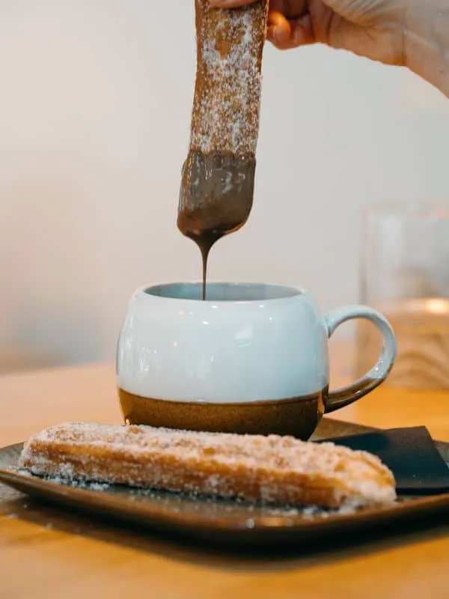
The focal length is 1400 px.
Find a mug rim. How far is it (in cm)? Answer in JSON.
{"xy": [228, 284], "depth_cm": 68.5}
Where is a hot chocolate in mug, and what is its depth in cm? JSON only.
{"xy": [236, 359], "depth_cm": 59.8}
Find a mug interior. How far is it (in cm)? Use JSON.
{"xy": [223, 291], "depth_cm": 68.4}
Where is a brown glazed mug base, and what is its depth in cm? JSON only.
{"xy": [229, 415], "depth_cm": 59.7}
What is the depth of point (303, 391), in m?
0.611
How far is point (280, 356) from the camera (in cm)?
60.4
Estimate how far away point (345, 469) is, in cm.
53.1
